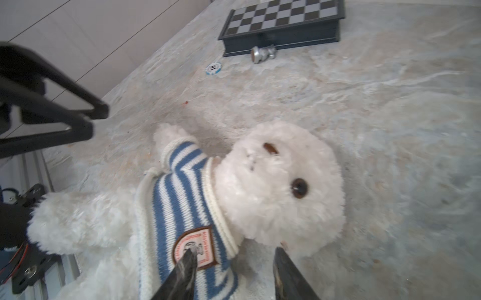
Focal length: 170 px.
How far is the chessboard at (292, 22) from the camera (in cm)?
33.5
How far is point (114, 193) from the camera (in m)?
0.187
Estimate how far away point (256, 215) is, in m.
0.141
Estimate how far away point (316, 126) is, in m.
0.256
